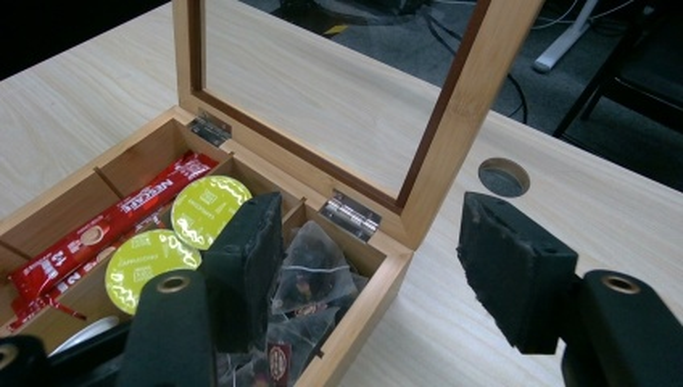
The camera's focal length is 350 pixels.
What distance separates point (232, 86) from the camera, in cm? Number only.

26.1

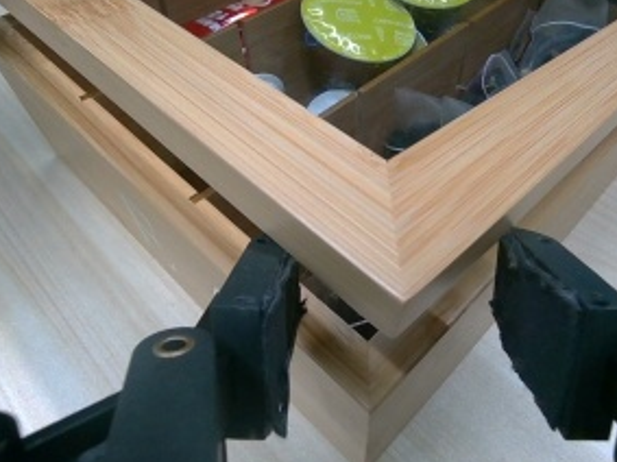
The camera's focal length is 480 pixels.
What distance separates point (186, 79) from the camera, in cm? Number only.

10.8

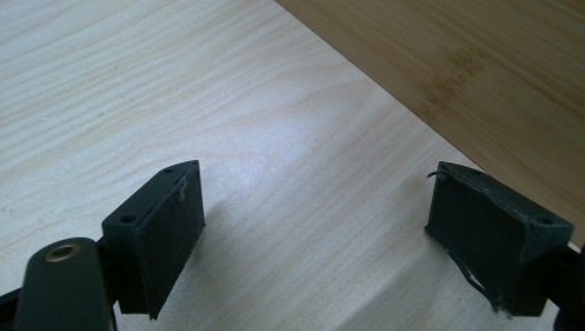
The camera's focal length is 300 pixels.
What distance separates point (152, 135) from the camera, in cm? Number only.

11.9

